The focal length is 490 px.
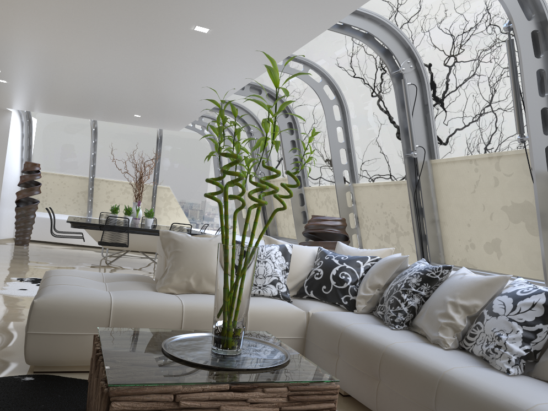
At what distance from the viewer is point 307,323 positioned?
359 centimetres

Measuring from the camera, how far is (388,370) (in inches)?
104

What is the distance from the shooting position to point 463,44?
451 cm

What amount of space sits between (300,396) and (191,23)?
12.5ft

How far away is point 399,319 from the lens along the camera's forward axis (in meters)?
3.08

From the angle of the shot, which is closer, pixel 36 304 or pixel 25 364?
pixel 36 304

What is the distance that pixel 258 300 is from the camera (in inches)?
143

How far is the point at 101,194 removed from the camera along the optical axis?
12242 millimetres

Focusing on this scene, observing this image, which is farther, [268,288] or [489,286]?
[268,288]

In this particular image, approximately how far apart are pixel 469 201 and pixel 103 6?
3932mm

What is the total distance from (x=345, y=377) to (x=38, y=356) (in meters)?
1.86

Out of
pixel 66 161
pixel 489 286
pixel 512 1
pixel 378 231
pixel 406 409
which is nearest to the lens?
pixel 406 409

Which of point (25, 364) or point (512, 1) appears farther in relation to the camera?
point (512, 1)

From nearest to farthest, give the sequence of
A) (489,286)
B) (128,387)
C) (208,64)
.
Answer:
(128,387) → (489,286) → (208,64)

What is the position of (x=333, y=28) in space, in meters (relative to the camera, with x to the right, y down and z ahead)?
(0.59, -1.75, 4.84)

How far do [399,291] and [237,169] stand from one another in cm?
837

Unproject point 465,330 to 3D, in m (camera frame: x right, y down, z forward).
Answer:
(1.06, 0.69, 2.71)

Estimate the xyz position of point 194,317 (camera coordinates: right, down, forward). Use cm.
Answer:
(-53, 75, 326)

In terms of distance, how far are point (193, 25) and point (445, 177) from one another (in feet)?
9.65

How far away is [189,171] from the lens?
12405mm

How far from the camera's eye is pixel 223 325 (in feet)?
7.57

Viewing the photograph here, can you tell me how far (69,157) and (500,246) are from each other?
1046 cm

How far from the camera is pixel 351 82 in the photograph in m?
6.24
